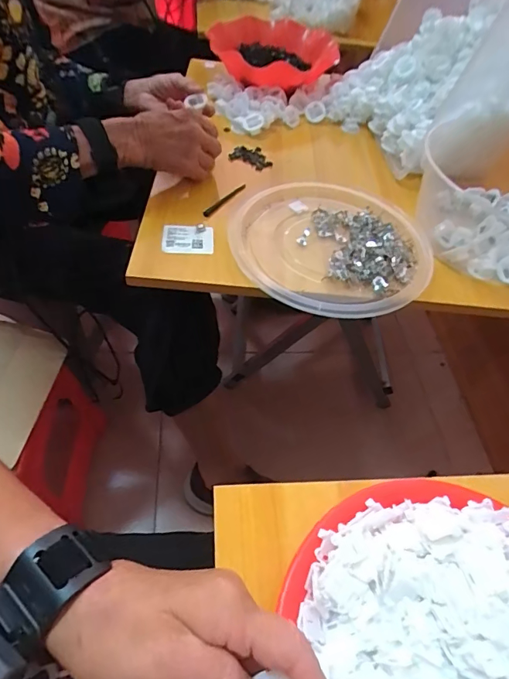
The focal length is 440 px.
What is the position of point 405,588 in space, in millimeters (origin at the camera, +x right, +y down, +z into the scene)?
(98, 161, 285)

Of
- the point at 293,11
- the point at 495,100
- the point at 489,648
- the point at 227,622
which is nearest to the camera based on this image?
the point at 227,622

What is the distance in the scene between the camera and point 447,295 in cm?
49.9

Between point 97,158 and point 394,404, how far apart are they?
33.12 inches

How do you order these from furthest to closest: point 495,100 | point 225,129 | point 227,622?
point 225,129
point 495,100
point 227,622

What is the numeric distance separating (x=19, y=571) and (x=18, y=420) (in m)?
0.446

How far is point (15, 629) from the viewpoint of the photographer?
0.201 metres

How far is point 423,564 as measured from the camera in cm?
28.6

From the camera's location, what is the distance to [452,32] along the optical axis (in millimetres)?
671

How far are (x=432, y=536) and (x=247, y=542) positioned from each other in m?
0.128

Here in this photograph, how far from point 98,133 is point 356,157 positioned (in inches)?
17.02

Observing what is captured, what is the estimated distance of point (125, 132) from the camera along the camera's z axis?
0.497 meters

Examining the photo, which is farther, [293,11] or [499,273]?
[293,11]

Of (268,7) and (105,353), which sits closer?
(105,353)

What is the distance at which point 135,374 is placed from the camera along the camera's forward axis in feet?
3.390

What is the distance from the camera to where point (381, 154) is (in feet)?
2.287

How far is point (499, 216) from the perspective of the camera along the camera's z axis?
0.567 meters

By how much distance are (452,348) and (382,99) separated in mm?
687

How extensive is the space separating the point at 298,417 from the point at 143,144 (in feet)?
2.452

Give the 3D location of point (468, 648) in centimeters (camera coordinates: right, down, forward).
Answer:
(12.6, 18.1, 25.8)

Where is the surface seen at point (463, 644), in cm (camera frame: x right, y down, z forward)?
(12.3, 18.0, 26.0)

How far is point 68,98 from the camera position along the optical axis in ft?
2.317

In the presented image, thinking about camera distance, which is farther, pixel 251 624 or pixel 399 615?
pixel 399 615
